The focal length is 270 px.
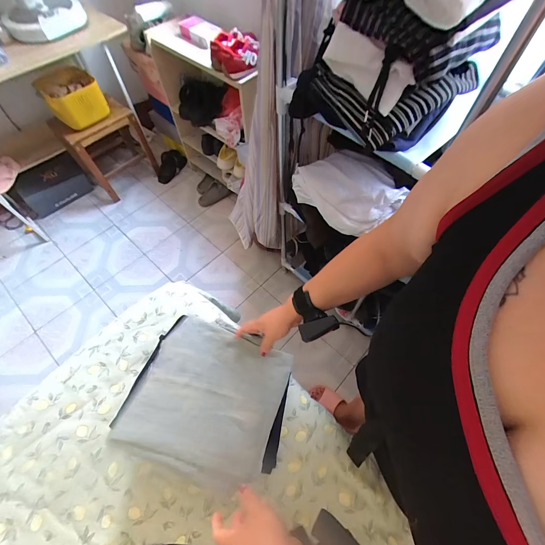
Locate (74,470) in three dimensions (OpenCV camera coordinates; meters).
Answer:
(-0.421, 0.426, 0.584)

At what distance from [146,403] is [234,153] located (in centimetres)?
124.3

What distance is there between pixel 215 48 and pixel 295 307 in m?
1.058

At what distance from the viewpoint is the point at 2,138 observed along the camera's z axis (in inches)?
55.60

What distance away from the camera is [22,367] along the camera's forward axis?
122.5cm

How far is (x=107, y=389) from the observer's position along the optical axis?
67.0cm

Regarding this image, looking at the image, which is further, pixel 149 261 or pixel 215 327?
pixel 149 261

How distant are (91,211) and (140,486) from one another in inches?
61.27

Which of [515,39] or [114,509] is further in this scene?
[114,509]

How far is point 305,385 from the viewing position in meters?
1.153

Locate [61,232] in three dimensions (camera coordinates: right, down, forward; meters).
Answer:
(-1.158, -0.212, 1.556)

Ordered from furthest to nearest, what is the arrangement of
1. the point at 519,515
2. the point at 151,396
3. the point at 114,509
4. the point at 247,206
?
the point at 247,206
the point at 114,509
the point at 151,396
the point at 519,515

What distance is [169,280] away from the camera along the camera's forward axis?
144.2 centimetres

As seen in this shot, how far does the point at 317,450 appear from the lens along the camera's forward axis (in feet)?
1.954

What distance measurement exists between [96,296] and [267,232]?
36.48 inches

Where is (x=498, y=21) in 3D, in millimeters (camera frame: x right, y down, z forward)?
(423, -468, 508)

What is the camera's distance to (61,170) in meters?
1.591

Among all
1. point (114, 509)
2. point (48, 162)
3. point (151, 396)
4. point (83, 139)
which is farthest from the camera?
point (48, 162)

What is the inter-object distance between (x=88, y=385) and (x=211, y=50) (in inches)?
46.27

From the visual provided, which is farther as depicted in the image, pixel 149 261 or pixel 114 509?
pixel 149 261

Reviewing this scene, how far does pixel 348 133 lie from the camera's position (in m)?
0.593

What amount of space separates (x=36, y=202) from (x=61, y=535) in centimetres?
165.5

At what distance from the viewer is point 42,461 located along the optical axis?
0.595 metres
